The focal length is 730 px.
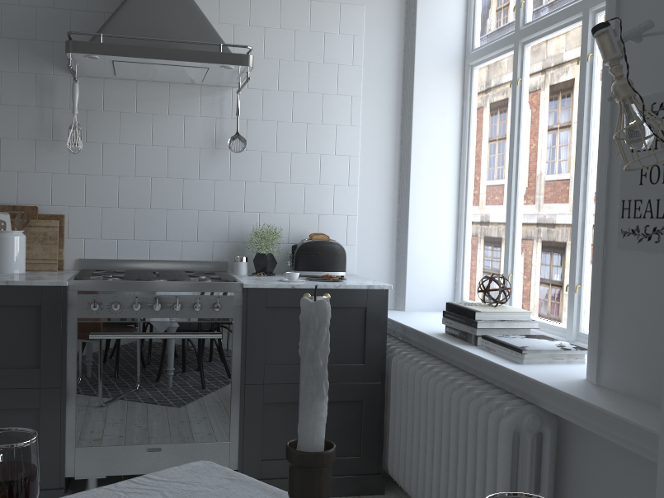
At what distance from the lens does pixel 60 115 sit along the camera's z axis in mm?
3708

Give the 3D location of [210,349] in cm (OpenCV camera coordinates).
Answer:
(-56, 46, 335)

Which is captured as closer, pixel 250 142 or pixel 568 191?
pixel 568 191

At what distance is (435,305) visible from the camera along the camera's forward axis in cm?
419

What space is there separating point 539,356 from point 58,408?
6.73 feet

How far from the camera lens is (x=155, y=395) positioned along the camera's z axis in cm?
330

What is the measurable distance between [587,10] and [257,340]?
2.01m

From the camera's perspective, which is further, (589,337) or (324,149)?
(324,149)

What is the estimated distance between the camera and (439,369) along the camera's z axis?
3.11 m

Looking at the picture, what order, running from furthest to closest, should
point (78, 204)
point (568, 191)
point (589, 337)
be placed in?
point (78, 204) → point (568, 191) → point (589, 337)

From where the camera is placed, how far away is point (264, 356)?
3.41 m

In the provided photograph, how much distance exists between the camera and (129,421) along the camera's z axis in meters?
3.27

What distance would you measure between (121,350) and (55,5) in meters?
1.81

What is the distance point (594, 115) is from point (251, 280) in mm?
1688

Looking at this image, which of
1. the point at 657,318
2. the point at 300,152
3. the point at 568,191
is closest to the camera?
the point at 657,318

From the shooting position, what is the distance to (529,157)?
139 inches

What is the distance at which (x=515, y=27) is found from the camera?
363cm

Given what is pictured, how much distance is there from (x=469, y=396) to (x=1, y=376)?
78.2 inches

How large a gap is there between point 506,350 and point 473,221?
1.39 metres

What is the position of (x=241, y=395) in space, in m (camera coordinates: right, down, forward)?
(-0.42, 0.68, 3.40)

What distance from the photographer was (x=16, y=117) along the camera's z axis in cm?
365

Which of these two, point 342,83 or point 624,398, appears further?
point 342,83

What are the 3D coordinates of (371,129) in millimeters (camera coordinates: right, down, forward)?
(221, -671, 4139)
